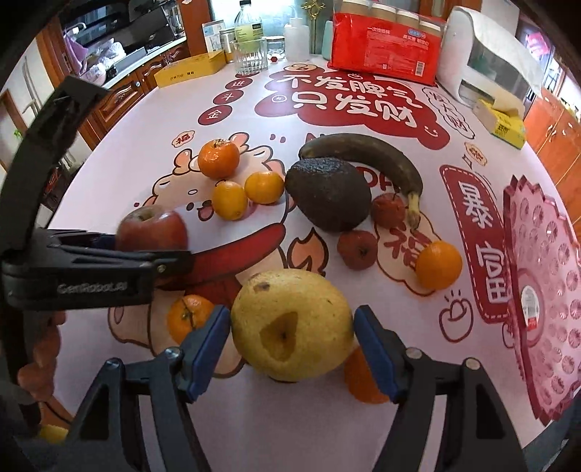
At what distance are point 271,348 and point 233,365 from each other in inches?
2.62

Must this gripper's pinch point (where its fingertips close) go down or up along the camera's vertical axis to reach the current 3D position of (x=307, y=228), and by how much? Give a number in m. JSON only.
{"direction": "up", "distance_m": 0.055}

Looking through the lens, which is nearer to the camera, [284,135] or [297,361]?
[297,361]

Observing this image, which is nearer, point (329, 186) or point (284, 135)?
point (329, 186)

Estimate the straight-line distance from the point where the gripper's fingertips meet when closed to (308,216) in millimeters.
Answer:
72

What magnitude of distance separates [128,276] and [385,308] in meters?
0.171

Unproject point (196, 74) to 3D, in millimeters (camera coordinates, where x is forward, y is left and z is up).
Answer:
(388, 237, 441)

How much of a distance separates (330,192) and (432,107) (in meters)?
0.388

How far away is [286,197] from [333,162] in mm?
61

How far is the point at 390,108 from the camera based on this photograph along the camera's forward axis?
29.1 centimetres

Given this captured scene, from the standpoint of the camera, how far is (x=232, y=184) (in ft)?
0.595

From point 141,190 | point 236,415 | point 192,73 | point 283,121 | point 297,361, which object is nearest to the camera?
point 297,361

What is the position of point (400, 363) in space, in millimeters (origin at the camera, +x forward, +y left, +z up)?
(66, -40, -41)

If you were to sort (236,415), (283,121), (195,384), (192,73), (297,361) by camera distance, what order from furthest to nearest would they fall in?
(192,73)
(283,121)
(236,415)
(297,361)
(195,384)

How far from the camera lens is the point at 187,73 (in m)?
0.383

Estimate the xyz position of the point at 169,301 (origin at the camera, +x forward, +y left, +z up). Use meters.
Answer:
(0.165, 0.104, -0.044)

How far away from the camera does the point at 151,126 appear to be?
296 mm

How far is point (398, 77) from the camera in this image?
1.195ft

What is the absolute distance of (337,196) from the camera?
0.151 meters

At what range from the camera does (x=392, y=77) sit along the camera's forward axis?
370mm

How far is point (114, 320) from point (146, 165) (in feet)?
0.686

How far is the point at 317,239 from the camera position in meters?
0.186

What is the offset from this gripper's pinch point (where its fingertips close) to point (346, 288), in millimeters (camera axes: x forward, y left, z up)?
(38, -42, 7)

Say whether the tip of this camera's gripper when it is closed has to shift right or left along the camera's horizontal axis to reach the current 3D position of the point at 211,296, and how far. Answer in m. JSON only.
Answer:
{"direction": "left", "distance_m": 0.065}

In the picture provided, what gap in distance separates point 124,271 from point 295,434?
0.152 metres

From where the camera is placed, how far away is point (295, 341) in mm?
96

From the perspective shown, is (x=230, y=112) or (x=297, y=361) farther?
(x=230, y=112)
